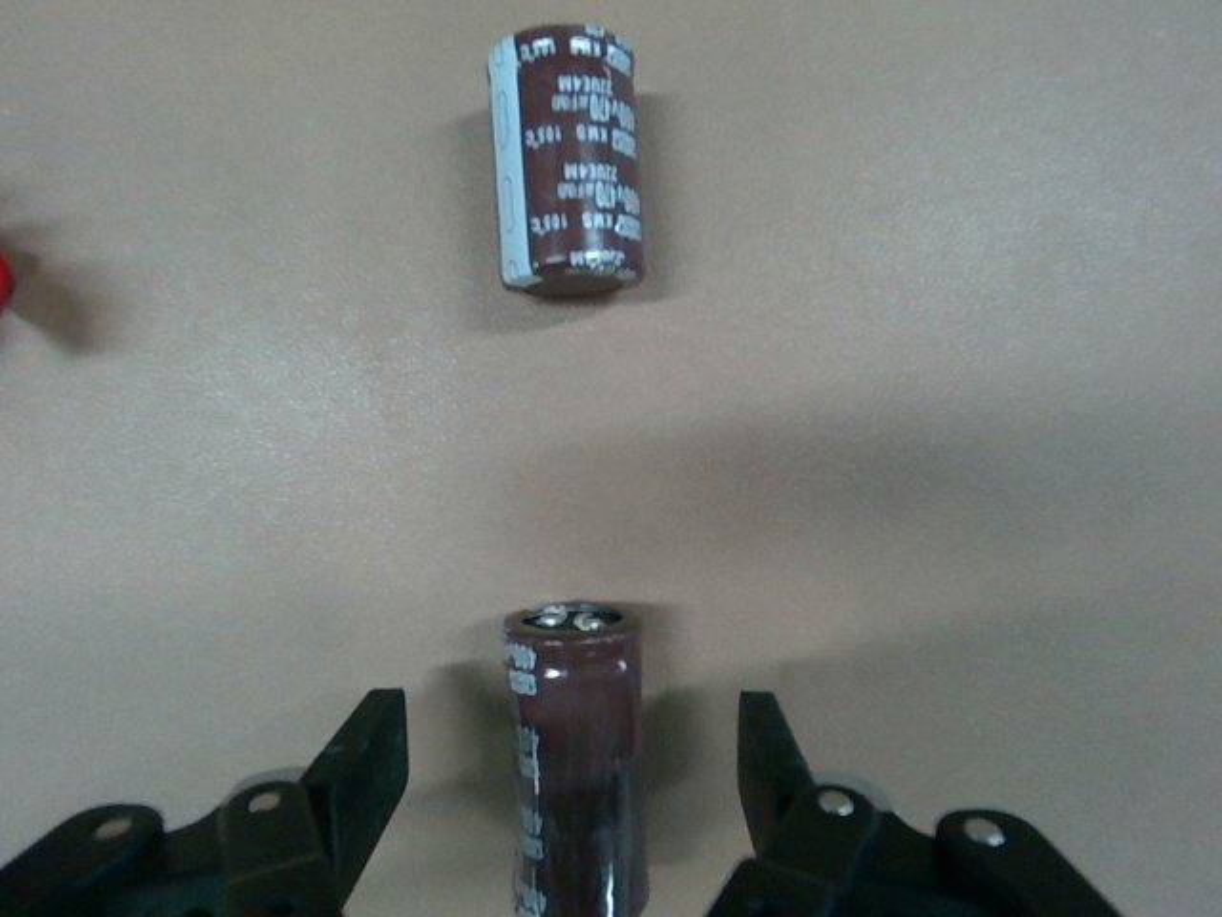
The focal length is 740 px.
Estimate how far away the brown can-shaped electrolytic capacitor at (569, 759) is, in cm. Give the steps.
Physical size ≈ 2.5 cm
Endpoints: (519, 761), (641, 758)
Size in the image = √((641 - 519)² + (761 - 758)²) = 122 px
Depth = focal length × physical size / size in the image = 740 × 2.5 / 122 = 15.2 cm
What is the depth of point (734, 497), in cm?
17.1
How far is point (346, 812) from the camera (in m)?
0.124
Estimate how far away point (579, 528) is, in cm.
17.1
